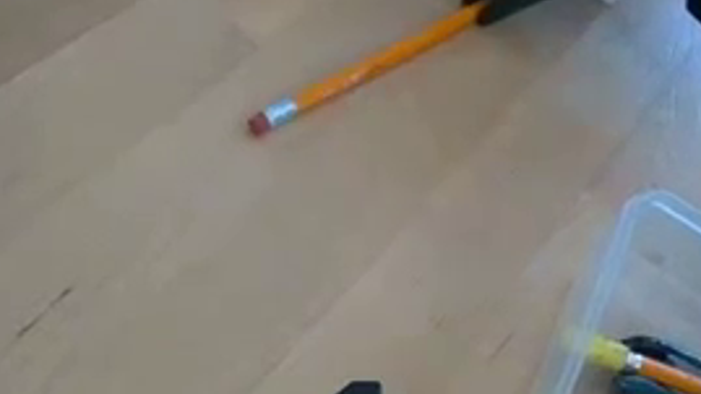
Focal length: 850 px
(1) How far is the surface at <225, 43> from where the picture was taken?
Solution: Approximately 14.0in.
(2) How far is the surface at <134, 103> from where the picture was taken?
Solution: Approximately 12.9in.
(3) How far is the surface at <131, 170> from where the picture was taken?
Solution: Approximately 12.2in.
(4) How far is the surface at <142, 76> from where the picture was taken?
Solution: Approximately 13.1in.
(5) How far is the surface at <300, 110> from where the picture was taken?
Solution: Approximately 13.7in.
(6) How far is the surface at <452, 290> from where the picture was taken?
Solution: Approximately 12.8in.
